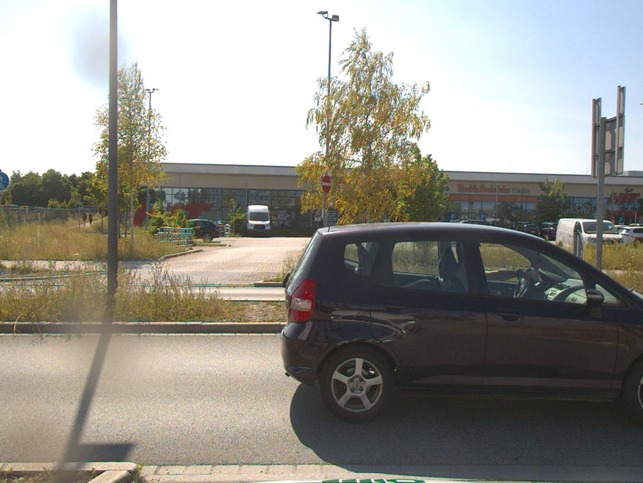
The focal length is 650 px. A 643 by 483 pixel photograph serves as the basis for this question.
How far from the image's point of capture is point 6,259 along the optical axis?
20.4 m

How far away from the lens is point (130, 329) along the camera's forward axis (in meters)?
8.55

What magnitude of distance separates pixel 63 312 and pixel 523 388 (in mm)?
6365

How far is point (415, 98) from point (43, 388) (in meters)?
19.4

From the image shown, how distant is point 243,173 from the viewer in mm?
63687

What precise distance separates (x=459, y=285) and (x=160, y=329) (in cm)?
416

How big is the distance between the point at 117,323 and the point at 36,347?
1125mm

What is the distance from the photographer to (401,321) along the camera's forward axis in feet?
16.5

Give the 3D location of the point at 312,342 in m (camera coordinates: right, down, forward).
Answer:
(-0.07, 0.75, 5.09)

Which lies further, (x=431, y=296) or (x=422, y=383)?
(x=431, y=296)

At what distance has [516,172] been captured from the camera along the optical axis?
6647 cm

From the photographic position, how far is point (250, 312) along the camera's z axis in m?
5.11

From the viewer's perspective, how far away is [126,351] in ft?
24.4

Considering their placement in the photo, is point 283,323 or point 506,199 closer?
point 283,323

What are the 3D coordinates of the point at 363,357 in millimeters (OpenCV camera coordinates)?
(322, 858, 5031)

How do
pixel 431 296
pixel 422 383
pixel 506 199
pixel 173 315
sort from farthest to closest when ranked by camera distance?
pixel 506 199, pixel 173 315, pixel 431 296, pixel 422 383

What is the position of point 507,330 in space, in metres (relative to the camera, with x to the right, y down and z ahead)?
(1.47, 0.67, 5.09)

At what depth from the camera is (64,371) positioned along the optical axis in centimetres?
661

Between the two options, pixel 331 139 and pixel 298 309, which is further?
pixel 331 139

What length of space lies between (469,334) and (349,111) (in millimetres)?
18655

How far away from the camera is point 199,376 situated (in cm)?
650

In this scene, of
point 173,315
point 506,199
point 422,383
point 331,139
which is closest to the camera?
point 422,383

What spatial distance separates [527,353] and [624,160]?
1237 centimetres
